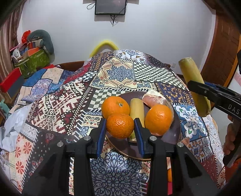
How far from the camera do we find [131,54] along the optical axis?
513 millimetres

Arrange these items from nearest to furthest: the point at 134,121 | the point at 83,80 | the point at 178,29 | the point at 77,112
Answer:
the point at 134,121, the point at 77,112, the point at 83,80, the point at 178,29

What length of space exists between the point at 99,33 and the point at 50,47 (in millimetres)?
773

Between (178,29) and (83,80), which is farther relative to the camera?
(178,29)

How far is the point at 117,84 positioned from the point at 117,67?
0.133 meters

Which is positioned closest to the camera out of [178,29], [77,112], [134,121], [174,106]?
[134,121]

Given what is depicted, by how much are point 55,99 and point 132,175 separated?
27.6cm

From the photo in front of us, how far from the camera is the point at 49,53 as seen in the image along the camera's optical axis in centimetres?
99.8

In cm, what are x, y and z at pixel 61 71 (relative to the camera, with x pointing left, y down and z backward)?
(53.3, -22.9, -68.8)

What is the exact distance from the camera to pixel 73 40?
3.399 ft

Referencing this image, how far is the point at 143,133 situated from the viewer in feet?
0.277

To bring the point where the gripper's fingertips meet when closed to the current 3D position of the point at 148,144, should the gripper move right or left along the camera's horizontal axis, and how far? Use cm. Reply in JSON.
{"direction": "right", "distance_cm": 2.4}

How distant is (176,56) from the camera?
1.353 m

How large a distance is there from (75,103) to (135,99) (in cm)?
15.6

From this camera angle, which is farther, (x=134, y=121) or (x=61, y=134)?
(x=61, y=134)

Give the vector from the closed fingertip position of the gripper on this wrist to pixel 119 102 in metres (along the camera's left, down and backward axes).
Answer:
(0.004, -0.023, -0.059)

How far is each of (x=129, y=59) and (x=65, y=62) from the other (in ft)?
4.186

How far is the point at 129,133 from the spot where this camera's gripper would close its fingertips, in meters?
0.031

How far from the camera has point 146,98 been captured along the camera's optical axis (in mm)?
254

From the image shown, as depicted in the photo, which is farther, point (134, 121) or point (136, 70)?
point (136, 70)

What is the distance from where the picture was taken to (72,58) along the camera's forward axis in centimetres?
122.7

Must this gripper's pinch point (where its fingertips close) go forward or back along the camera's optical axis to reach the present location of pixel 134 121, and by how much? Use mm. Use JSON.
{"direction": "back", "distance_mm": 21}

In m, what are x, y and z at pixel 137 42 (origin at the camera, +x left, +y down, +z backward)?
(-0.249, -0.811, -1.185)

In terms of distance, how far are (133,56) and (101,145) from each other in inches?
20.74

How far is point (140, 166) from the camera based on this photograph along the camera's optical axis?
0.456ft

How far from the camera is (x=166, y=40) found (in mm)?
1149

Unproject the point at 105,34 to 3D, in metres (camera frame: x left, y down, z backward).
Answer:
(0.216, -0.864, -1.065)
